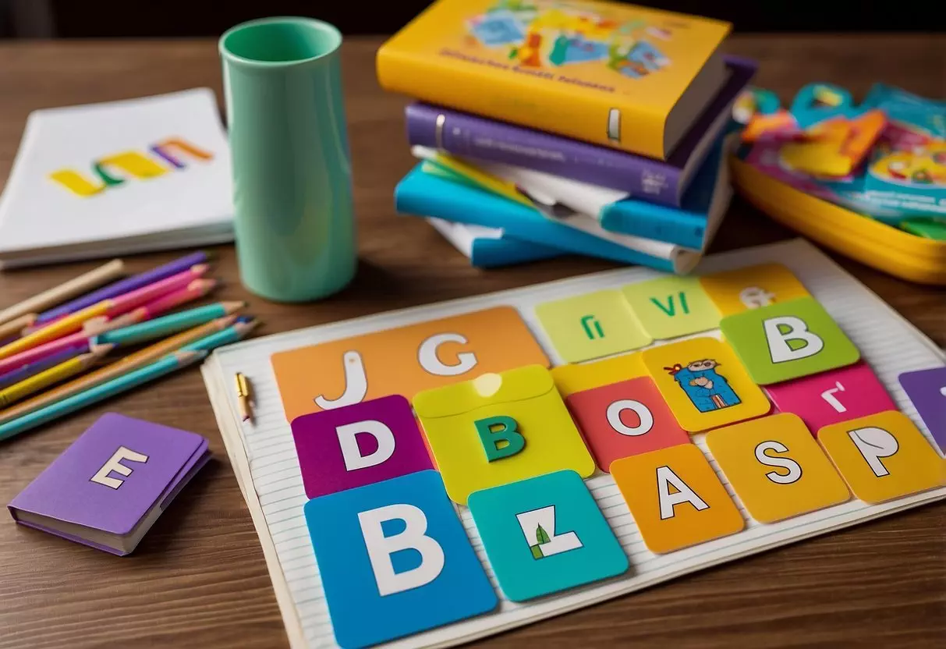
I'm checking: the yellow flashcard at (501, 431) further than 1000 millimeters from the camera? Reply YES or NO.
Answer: NO
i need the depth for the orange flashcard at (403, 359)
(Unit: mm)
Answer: approximately 679 millimeters
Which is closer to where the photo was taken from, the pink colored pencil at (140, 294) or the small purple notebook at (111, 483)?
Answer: the small purple notebook
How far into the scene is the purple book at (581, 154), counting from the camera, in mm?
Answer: approximately 710 millimeters
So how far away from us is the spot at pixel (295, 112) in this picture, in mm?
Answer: approximately 658 millimeters
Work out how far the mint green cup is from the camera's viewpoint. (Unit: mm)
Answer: approximately 669 millimeters
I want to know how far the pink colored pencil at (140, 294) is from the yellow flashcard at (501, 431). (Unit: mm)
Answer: approximately 194 millimeters
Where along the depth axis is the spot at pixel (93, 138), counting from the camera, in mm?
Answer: approximately 824 millimeters
